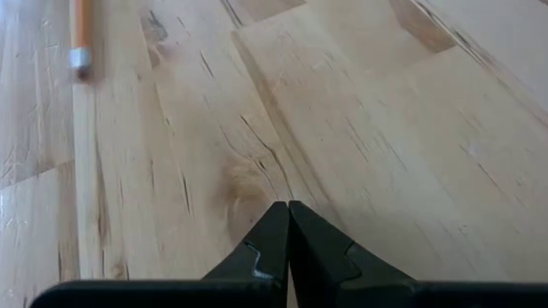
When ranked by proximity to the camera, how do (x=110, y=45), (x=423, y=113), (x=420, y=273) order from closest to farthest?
(x=420, y=273)
(x=423, y=113)
(x=110, y=45)

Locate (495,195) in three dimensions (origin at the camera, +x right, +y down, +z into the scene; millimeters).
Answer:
(74, 14, 106)

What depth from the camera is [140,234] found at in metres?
0.118

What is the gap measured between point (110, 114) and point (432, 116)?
0.468 ft

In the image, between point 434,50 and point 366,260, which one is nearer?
point 366,260

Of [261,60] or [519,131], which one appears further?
[261,60]

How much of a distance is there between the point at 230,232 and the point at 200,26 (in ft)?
0.383

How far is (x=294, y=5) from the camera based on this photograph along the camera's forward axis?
169 millimetres

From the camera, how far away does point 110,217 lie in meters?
0.123

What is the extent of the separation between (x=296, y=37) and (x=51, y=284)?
0.148 meters

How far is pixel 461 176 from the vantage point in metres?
0.111

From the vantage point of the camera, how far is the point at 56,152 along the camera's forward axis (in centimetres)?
14.4

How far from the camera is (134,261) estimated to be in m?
0.113

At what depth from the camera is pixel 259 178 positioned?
4.80 inches

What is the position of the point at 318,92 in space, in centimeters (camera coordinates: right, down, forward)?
(1.9, -2.6, 13.8)

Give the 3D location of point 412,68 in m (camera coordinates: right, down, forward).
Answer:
(0.059, -0.036, 0.137)

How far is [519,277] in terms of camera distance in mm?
93

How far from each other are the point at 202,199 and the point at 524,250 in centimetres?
10.7

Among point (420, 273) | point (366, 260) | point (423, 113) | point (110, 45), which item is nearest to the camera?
point (366, 260)

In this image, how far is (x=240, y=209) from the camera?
0.117m

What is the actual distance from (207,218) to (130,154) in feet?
0.162

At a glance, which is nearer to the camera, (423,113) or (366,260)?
(366,260)

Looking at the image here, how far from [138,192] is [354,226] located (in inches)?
3.36
